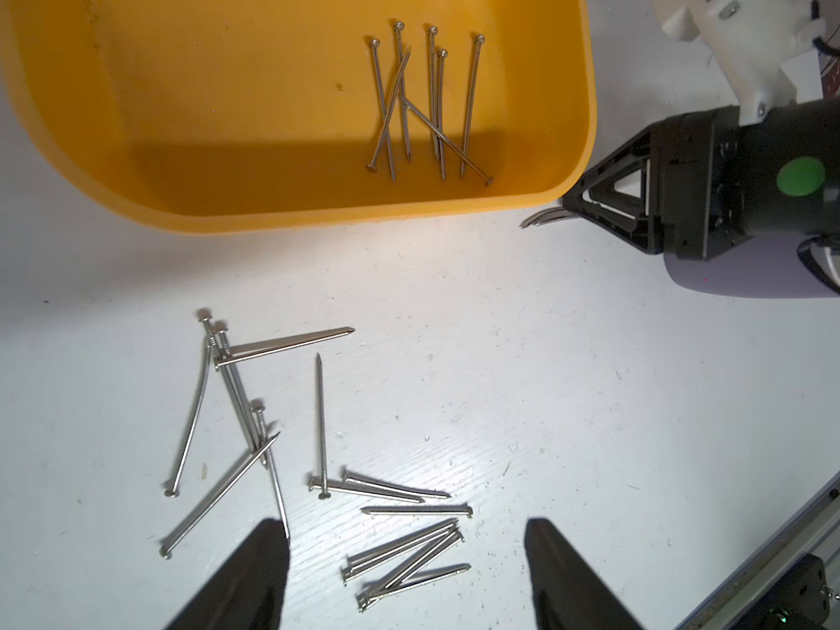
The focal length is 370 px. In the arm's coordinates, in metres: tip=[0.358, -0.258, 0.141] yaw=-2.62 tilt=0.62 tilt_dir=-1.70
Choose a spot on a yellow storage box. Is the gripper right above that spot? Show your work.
Yellow storage box: at (230, 115)
Going straight down, the gripper lands at: (324, 423)
Offset right in the picture ≈ -0.048 m
Offset up in the picture ≈ 0.152 m
Picture right, in the arm's axes = (cos(yaw), sin(yaw)) = (cos(-2.62), sin(-2.62)) = (-0.867, -0.498)
Picture up, in the arm's axes = (-sin(yaw), cos(yaw)) = (0.498, -0.867)
Move = offset right × picture right + offset up × picture up = -0.048 × (-0.867, -0.498) + 0.152 × (0.498, -0.867) = (0.117, -0.108) m
Goal = tip + move = (0.358, -0.258) + (0.117, -0.108) = (0.475, -0.366) m
Length of the move = √(0.117² + (-0.108)²) = 0.159 m
Lined up (within 0.02 m)? 0.159 ≥ 0.02, so no
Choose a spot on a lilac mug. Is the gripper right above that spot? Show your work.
Lilac mug: at (747, 282)
Going straight down, the gripper lands at: (324, 423)
Offset right in the picture ≈ 0.289 m
Offset up in the picture ≈ 0.079 m
Picture right, in the arm's axes = (cos(yaw), sin(yaw)) = (cos(-2.62), sin(-2.62)) = (-0.867, -0.498)
Picture up, in the arm's axes = (-sin(yaw), cos(yaw)) = (0.498, -0.867)
Move = offset right × picture right + offset up × picture up = 0.289 × (-0.867, -0.498) + 0.079 × (0.498, -0.867) = (-0.211, -0.212) m
Goal = tip + move = (0.358, -0.258) + (-0.211, -0.212) = (0.147, -0.470) m
Length of the move = √((-0.211)² + (-0.212)²) = 0.299 m
Lined up (within 0.02 m)? 0.299 ≥ 0.02, so no
